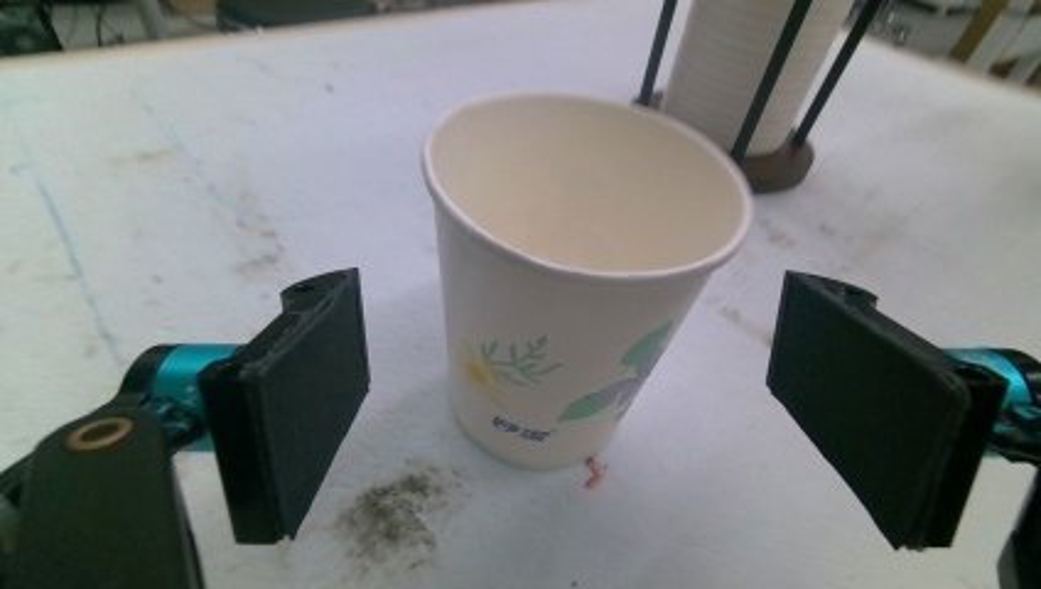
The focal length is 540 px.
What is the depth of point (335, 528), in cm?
13.1
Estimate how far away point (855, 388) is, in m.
0.081
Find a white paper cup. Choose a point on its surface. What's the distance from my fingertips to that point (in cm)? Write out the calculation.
Where the fingertips would meet: at (566, 329), depth ≈ 11.4 cm
White paper cup: at (595, 202), depth ≈ 15.0 cm
Forward = object depth − fingertip depth = 15.0 − 11.4 = 3.6 cm
Right of the fingertips ≈ 1.1 cm
Down from the fingertips ≈ -3.3 cm
Straight-line distance = √(forward² + right² + down²) = √(3.6² + 1.1² + (-3.3)²) = 5.0 cm
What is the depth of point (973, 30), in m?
2.682
